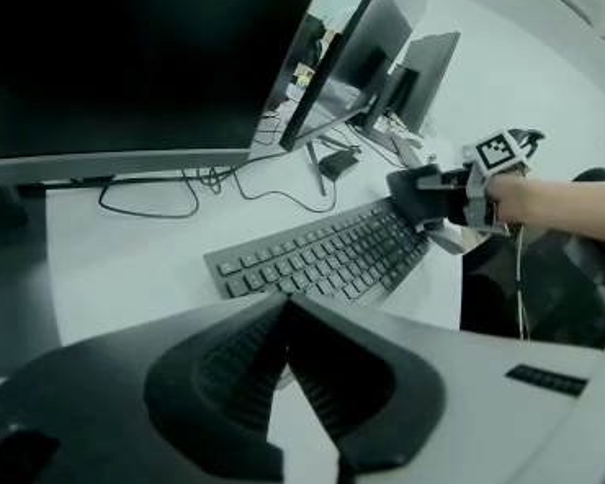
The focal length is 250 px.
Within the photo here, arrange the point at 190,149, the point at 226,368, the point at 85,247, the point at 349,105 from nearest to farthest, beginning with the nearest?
the point at 226,368 < the point at 190,149 < the point at 85,247 < the point at 349,105

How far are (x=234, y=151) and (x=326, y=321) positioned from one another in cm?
14.4

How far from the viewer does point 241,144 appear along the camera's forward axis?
17.7cm

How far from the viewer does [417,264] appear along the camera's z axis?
0.401 metres

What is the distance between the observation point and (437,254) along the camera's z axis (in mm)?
481

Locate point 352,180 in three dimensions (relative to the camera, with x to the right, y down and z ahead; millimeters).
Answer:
(114, -134, 537)

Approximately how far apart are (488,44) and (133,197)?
13.978 ft

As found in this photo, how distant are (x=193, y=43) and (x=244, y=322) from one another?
133 millimetres

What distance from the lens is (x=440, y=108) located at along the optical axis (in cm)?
292.7

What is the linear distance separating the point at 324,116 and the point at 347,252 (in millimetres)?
191

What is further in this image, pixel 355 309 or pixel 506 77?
pixel 506 77

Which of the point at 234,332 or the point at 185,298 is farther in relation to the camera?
the point at 185,298

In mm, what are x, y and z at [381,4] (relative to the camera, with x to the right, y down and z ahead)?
(90, -239, 173)

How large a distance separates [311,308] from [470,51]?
13.625 ft

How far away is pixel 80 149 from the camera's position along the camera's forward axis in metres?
0.098

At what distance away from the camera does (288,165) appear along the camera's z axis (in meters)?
0.450

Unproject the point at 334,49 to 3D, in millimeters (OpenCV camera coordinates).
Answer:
(34, -179, 186)

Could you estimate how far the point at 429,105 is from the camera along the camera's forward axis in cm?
61.4

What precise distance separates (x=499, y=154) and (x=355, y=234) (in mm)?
265

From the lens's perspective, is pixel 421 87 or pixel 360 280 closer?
pixel 360 280

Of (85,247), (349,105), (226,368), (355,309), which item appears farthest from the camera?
(349,105)

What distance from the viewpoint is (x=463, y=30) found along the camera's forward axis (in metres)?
2.278

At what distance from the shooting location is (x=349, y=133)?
2.579 ft
